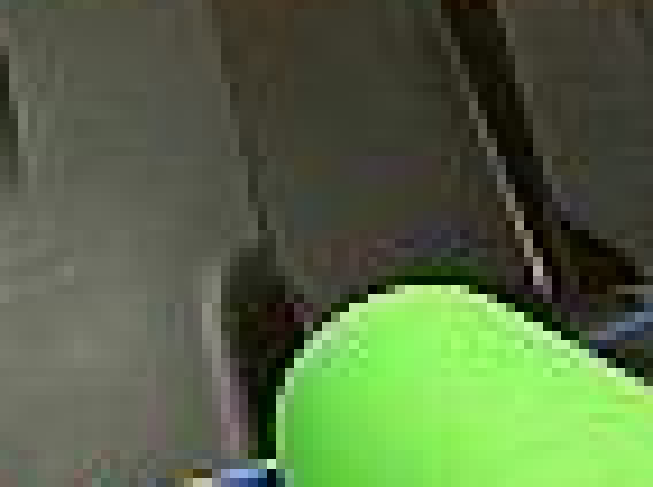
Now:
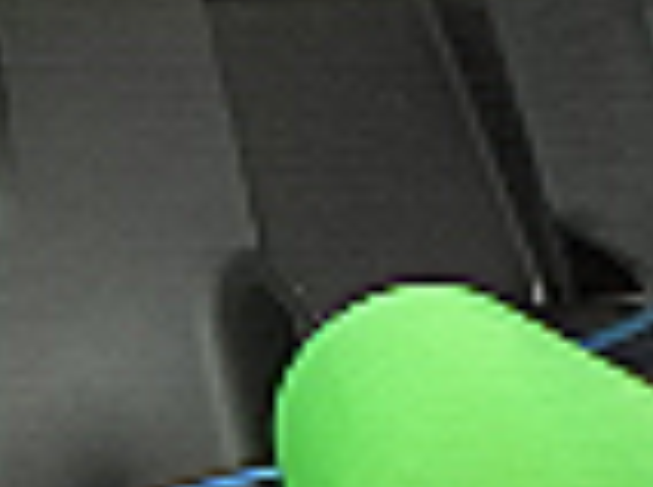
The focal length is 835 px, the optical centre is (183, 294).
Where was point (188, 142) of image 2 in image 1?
[191, 135]
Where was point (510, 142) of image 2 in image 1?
[514, 135]
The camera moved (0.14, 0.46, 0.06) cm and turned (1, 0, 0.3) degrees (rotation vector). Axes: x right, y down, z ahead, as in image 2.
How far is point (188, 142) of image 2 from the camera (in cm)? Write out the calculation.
Same point in image 1: (191, 135)
Lens distortion: small
Corrected for the turn = (191, 135) rotated by (-1, 0, -0.3) degrees = (190, 150)
Disparity in y = 150 − 142 = 8 px, too small to triangulate
Depth by eye ≈ 45.5 cm
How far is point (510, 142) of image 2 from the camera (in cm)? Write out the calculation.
Same point in image 1: (514, 135)
Lens distortion: small
Corrected for the turn = (514, 135) rotated by (-1, 0, -0.3) degrees = (512, 148)
Disparity in y = 148 − 142 = 6 px, too small to triangulate
Depth by eye ≈ 53.1 cm
